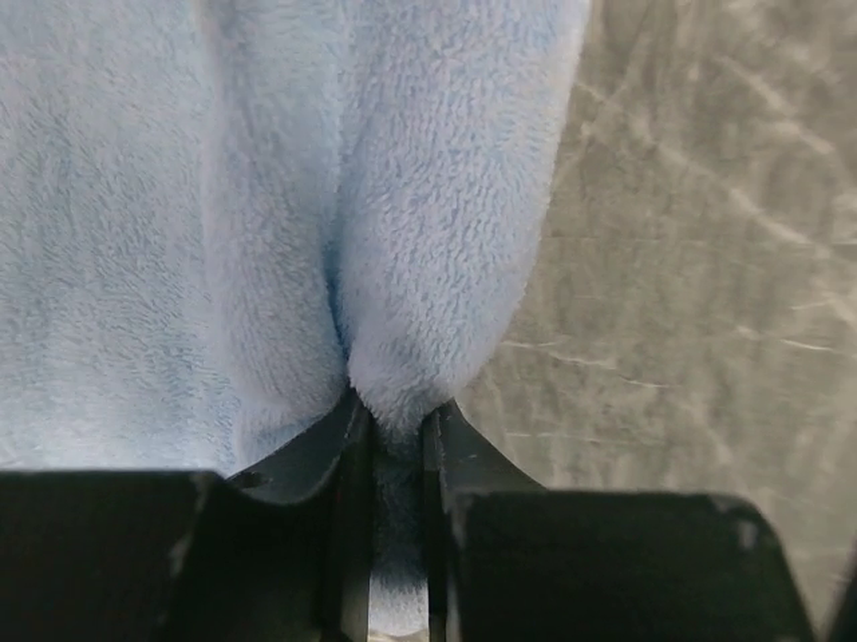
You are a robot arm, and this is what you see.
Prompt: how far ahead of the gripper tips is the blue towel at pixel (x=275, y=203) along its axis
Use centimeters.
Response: About 2.2 cm

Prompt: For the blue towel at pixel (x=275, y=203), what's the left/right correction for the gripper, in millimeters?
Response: 31 mm left

